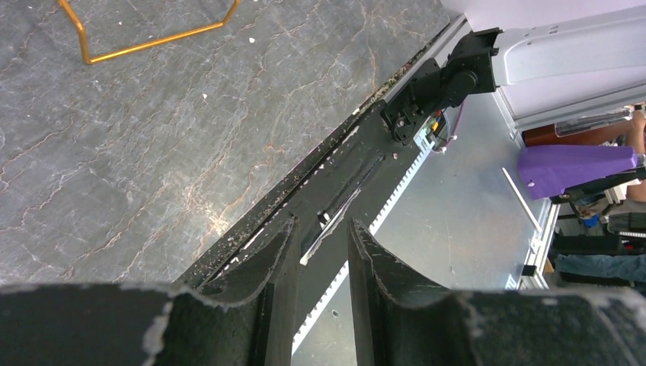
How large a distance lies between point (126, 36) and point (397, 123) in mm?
368

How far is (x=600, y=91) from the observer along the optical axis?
2.226 feet

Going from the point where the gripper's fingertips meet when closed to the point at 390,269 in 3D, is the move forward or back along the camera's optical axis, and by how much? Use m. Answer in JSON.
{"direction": "back", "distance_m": 0.061}

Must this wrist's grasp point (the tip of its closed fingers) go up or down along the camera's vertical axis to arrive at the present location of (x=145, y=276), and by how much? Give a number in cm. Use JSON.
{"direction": "down", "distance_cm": 6.4}

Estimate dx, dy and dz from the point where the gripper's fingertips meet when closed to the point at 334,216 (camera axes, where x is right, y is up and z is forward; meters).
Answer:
(0.009, -0.023, 0.279)

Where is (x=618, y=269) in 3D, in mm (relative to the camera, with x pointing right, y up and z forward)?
(1988, -583, 2242)

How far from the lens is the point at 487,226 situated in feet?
2.149

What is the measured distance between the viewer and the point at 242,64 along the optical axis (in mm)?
382

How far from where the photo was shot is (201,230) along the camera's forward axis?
0.330 meters

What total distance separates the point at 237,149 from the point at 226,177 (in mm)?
34

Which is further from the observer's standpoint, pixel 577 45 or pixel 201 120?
pixel 577 45

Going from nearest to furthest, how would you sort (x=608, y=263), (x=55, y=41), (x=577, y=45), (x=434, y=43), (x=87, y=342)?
1. (x=87, y=342)
2. (x=55, y=41)
3. (x=577, y=45)
4. (x=434, y=43)
5. (x=608, y=263)

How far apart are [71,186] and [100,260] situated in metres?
0.066

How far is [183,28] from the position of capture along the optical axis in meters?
0.345

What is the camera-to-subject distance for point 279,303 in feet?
0.249

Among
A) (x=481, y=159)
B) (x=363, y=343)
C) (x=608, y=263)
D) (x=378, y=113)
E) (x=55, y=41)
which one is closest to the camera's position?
(x=363, y=343)

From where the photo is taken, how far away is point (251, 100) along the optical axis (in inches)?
15.09

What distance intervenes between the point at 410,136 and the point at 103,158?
1.373ft

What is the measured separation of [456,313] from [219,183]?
339 mm

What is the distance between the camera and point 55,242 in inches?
10.25

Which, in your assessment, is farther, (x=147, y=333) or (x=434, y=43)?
(x=434, y=43)

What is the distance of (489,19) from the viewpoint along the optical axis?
0.712m

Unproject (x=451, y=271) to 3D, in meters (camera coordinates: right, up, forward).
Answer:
(0.211, -0.150, 0.565)

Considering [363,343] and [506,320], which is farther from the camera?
[363,343]

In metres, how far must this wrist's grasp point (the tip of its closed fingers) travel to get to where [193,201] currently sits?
0.223

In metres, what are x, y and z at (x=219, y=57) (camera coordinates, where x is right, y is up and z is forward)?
(-0.122, 0.141, 0.365)

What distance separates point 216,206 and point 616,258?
291.9 cm
